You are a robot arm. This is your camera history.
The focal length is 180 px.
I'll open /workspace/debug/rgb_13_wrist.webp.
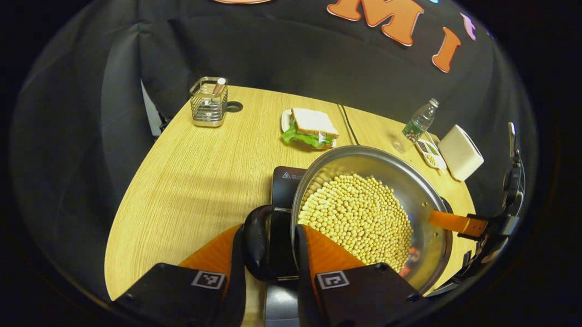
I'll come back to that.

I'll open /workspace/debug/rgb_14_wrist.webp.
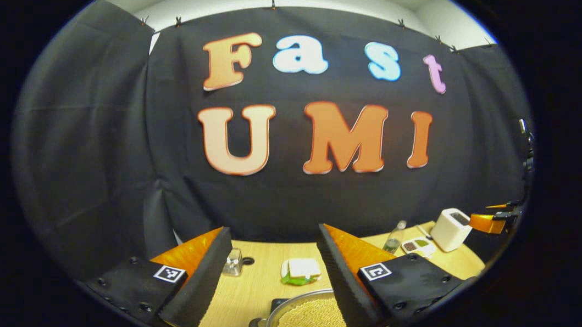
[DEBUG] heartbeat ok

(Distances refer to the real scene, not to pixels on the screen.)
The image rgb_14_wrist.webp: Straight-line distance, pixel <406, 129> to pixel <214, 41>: 102 centimeters.
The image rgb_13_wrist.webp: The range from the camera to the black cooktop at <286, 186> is 26 centimeters.
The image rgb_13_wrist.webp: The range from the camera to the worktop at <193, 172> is 28 centimeters.
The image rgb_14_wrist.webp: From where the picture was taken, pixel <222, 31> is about 57 centimeters away.
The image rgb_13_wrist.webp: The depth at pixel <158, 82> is 53 centimeters.
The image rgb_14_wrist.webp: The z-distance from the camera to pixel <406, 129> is 68 centimeters.
